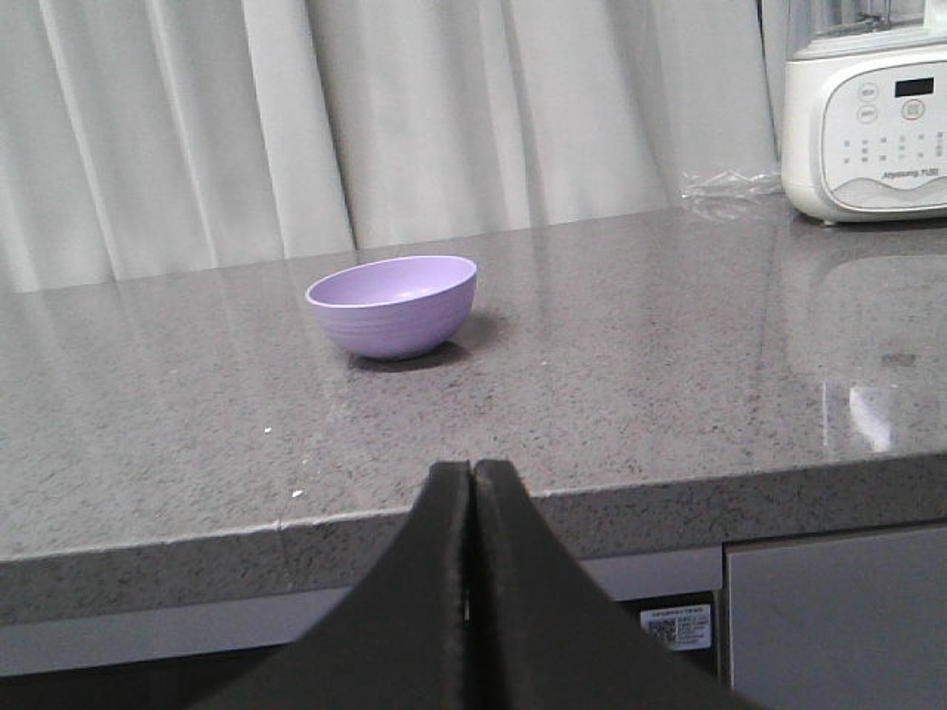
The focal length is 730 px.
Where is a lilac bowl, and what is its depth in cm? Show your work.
Location: (392, 309)
Edges: (315, 307), (469, 307)
Size in the image = 469 - 315 = 154 px
True size ≈ 11.3 cm
Distance from the camera = focal length × true size / size in the image = 730 × 11.3 / 154 = 53.6 cm
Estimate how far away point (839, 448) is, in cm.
36.6
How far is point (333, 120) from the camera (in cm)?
93.9
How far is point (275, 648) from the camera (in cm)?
41.1
